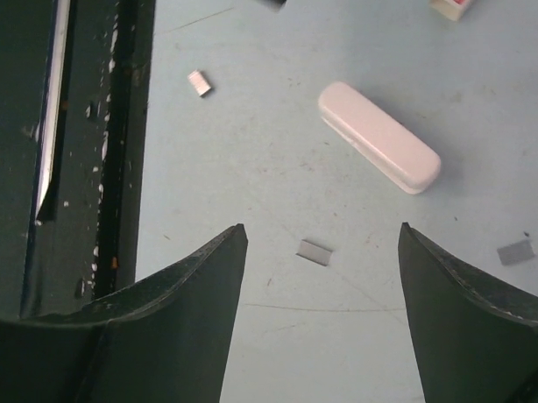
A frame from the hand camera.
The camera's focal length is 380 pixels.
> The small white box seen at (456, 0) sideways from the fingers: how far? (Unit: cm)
right by 10.9 centimeters
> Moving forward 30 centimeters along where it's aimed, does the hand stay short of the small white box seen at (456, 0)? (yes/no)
no
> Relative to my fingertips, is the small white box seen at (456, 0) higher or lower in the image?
higher
